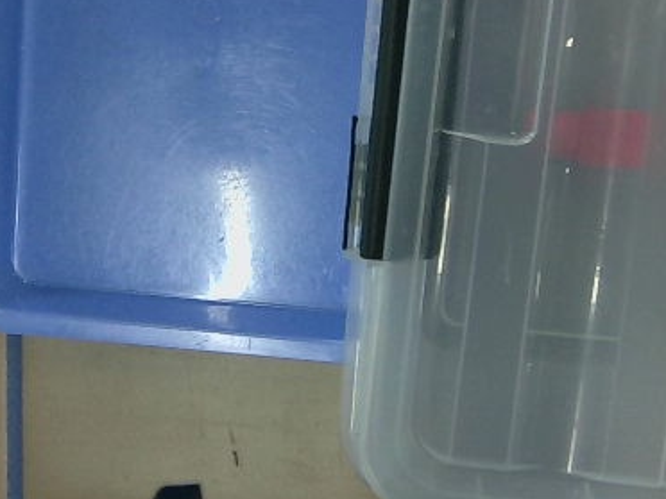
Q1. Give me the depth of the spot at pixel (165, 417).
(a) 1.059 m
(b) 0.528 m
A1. b

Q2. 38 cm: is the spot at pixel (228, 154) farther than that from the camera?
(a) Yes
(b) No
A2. a

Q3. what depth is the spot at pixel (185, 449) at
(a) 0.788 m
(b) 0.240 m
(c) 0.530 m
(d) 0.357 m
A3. c

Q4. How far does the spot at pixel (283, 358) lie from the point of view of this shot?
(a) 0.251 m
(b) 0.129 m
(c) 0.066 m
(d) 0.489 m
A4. d

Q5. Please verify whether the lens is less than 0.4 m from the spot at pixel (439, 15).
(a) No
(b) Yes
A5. b

